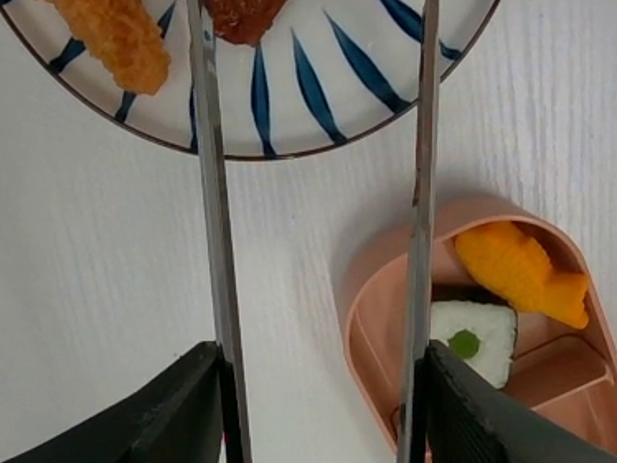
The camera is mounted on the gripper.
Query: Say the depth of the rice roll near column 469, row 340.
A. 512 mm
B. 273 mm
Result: B.
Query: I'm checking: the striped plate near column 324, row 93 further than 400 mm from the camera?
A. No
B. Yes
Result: A.
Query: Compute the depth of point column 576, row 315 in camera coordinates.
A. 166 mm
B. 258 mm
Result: B.
